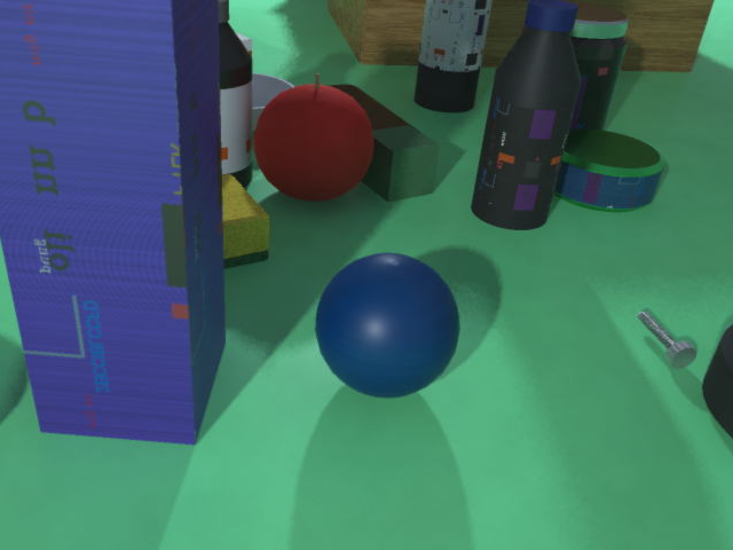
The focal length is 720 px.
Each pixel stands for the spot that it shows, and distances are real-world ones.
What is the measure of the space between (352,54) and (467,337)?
54.7 centimetres

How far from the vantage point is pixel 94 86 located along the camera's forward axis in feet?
0.730

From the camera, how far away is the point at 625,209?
533 mm

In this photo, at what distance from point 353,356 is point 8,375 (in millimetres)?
164

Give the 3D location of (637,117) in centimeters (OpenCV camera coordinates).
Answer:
(27.0, -15.7, 73.1)

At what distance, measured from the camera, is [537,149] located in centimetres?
46.9

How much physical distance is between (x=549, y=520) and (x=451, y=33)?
1.594 feet

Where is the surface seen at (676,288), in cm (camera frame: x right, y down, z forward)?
(19.1, 0.8, 45.2)

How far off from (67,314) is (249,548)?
0.364ft

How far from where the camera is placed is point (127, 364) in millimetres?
282

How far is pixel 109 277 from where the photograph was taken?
260 millimetres

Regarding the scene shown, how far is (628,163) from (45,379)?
16.46 inches

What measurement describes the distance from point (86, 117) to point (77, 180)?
2.3 cm

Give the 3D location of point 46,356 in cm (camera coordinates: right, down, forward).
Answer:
(-12.6, 3.2, 28.0)

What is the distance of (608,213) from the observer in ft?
1.755

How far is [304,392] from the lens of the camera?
34.0 centimetres

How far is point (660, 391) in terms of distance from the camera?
0.365 m

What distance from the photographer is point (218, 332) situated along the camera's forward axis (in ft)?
1.112
